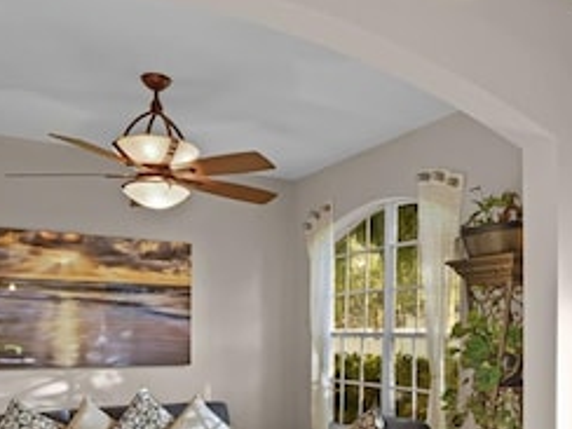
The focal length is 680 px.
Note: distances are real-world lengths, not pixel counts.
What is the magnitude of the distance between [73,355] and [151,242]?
1.06 metres

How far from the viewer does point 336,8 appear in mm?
2329

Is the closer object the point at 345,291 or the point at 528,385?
the point at 528,385

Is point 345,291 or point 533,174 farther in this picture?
point 345,291

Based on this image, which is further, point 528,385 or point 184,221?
point 184,221

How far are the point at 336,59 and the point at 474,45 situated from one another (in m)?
1.13

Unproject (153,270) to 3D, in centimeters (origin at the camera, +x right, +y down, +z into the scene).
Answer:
(-104, 48, 559)

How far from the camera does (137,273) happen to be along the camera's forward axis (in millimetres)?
5531

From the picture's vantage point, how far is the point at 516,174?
3.83 metres

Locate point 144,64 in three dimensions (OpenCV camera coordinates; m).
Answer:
(-0.71, -0.75, 3.82)

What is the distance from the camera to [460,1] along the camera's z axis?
2602 millimetres

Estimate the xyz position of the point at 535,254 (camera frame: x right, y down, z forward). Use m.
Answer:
(1.08, 0.17, 2.83)

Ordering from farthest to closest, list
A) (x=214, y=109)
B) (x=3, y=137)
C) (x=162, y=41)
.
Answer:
(x=3, y=137) > (x=214, y=109) > (x=162, y=41)

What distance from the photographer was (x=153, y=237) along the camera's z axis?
5.64 m

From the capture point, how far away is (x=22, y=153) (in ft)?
17.6

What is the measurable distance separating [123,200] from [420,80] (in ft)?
11.4

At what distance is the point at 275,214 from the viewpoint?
616cm

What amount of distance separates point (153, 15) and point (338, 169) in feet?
8.42

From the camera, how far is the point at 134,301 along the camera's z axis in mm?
5476

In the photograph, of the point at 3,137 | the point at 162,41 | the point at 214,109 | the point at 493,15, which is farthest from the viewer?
the point at 3,137

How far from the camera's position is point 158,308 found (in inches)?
218

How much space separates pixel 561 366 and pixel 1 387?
399 centimetres

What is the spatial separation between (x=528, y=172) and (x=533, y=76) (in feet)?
1.32
